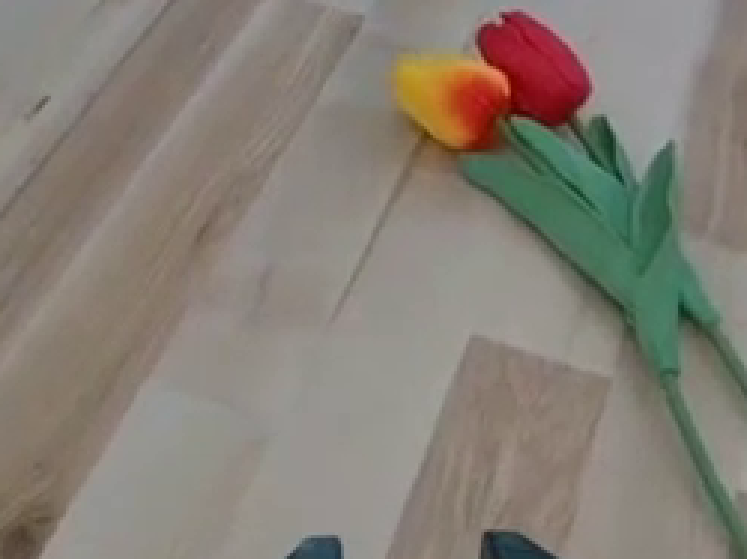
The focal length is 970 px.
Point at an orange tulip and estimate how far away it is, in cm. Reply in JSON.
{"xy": [455, 91], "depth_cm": 34.3}
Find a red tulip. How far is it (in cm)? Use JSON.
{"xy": [521, 46], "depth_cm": 34.9}
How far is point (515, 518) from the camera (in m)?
0.277
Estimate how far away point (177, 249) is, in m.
0.325
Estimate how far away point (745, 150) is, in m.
0.371
